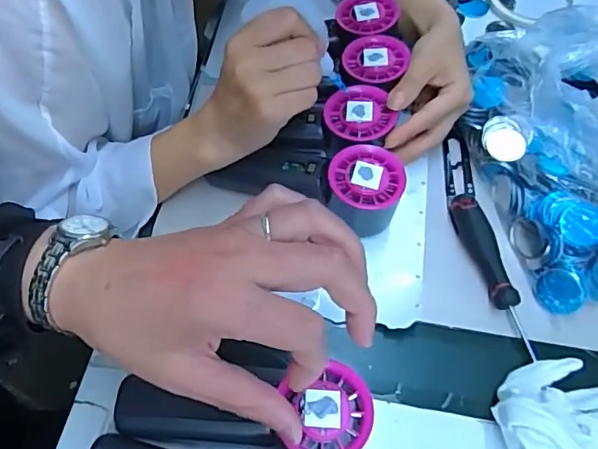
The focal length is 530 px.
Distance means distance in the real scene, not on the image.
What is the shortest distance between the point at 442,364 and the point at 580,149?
0.637 ft

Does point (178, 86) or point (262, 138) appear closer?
point (262, 138)

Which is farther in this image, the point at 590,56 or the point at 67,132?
the point at 590,56

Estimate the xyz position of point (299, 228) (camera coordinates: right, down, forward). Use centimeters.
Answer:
(0.0, 0.2, 26.2)

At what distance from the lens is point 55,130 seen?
368 millimetres

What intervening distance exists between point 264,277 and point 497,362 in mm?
219

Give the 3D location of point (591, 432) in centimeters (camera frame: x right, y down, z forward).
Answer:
(17.4, 12.3, 34.0)

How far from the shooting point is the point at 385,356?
0.386 m

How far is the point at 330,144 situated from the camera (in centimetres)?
43.9

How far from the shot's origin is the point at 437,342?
0.394 metres

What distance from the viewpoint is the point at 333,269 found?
0.251 m

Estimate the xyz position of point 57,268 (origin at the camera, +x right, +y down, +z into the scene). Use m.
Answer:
(-0.124, 0.022, 0.264)

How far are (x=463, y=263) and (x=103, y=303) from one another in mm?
281

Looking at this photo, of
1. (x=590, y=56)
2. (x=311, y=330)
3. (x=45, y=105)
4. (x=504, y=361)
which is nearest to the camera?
(x=311, y=330)

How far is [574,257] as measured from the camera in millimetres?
397

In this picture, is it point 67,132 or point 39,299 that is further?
point 67,132

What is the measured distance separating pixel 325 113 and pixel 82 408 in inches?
11.07

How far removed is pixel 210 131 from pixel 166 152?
4.7 cm

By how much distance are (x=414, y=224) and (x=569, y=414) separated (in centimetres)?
16.4

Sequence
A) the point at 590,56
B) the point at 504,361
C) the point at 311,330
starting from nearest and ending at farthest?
the point at 311,330
the point at 504,361
the point at 590,56

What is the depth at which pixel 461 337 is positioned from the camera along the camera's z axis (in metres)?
0.396

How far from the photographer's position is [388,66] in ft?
1.473

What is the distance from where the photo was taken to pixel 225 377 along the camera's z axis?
0.264 m
